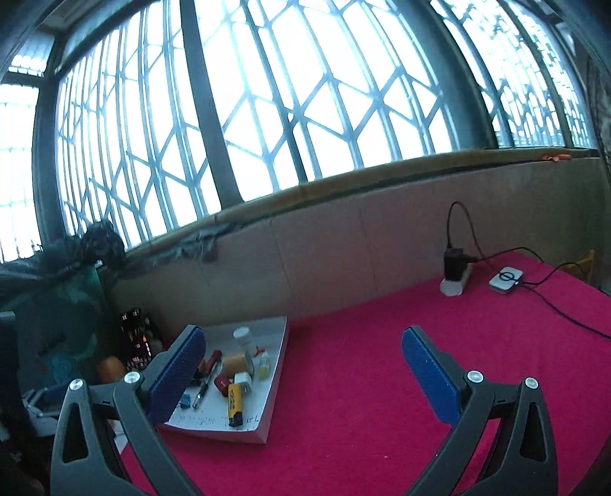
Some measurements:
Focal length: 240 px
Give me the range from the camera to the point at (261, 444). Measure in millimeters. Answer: I'd say 249mm.
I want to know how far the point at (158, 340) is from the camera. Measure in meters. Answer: Somewhere near 0.521m.
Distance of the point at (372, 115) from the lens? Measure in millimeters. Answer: Close to 646mm.
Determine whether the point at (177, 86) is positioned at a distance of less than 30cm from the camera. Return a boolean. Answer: false
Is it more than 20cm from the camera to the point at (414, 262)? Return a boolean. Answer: true
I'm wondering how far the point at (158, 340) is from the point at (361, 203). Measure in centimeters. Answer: roughly 62.5cm
